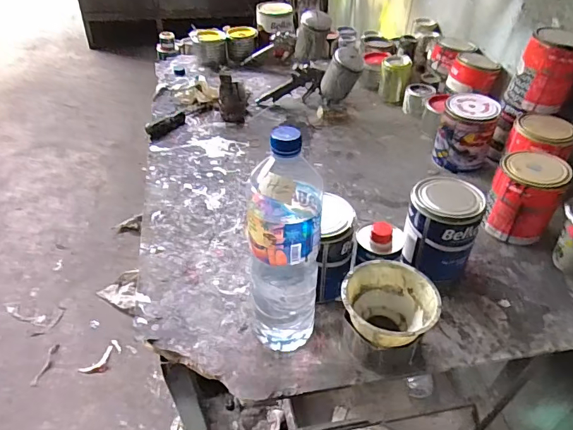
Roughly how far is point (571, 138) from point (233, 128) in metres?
0.708

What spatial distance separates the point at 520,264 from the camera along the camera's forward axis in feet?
2.439

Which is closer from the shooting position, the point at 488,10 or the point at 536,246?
the point at 536,246

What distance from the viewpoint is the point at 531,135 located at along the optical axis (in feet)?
2.658

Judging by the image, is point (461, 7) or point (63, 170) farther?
point (63, 170)

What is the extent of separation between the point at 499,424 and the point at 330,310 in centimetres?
99.7

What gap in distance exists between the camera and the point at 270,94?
3.843 feet

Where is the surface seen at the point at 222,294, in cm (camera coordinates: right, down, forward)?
(-10.0, 12.4, 68.8)

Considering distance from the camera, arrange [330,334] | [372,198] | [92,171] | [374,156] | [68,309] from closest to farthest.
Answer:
[330,334] < [372,198] < [374,156] < [68,309] < [92,171]

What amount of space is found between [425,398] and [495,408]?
0.519 meters

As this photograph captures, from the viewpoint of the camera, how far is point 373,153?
1003 mm

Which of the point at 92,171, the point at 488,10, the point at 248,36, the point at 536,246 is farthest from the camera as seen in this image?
the point at 92,171

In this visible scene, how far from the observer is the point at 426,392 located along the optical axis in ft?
4.999

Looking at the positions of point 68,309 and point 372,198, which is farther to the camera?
point 68,309

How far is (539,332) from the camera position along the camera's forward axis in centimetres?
63.7

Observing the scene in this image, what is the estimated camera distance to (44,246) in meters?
2.073

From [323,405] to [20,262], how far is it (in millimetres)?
1527

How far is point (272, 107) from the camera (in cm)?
115.5

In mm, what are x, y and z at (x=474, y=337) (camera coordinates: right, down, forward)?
(270, 177, 630)

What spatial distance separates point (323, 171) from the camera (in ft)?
3.085

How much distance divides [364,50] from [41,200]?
73.51 inches

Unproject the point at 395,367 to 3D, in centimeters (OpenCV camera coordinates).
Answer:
(14.4, 20.0, 57.8)

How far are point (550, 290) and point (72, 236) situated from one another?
2.056m
